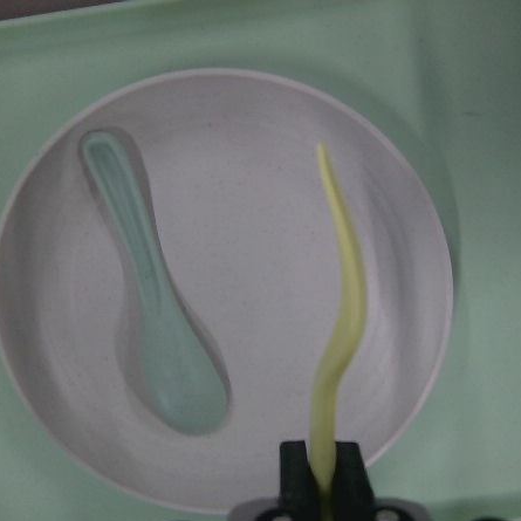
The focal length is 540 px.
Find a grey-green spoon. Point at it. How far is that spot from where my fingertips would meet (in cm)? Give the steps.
Where the fingertips would meet: pixel (319, 478), depth ≈ 16.0 cm
Grey-green spoon: pixel (189, 397), depth ≈ 25.6 cm
Ahead = object depth - fingertip depth = 25.6 - 16.0 = 9.6 cm
Right of the fingertips ≈ -5.4 cm
Down from the fingertips ≈ -0.4 cm
Distance = sqrt(ahead^2 + right^2 + down^2) = sqrt(9.6^2 + (-5.4)^2 + (-0.4)^2) = 11.0 cm
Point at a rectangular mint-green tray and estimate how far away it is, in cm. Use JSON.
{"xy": [514, 104], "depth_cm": 23.8}
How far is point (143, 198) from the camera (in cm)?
24.3
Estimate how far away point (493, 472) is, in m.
0.28
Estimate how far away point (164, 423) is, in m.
0.27
